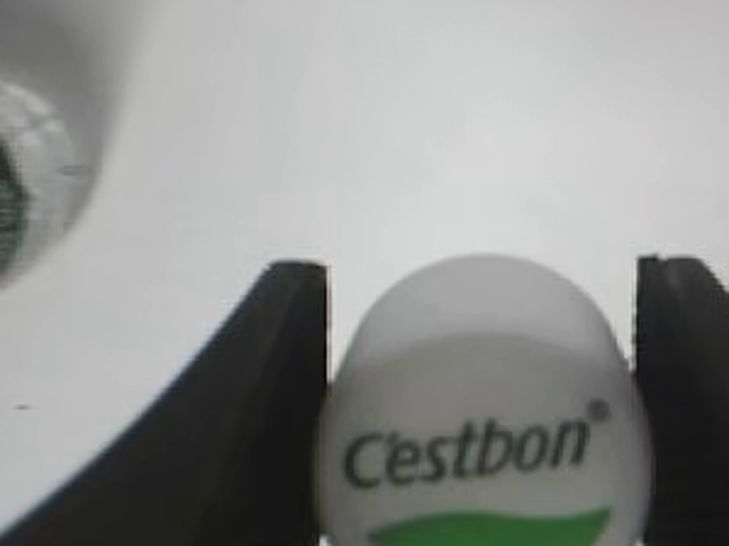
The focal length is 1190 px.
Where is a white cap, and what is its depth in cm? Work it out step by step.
Location: (486, 481)
Edges: (318, 447), (649, 447)
Size in pixels = 649 - 318 = 331 px
Actual size: about 2.9 cm
Distance = focal length * actual size / size in pixels = 1190 * 2.9 / 331 = 10.4 cm
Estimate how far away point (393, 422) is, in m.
0.102
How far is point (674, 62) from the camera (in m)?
0.281
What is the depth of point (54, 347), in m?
0.317
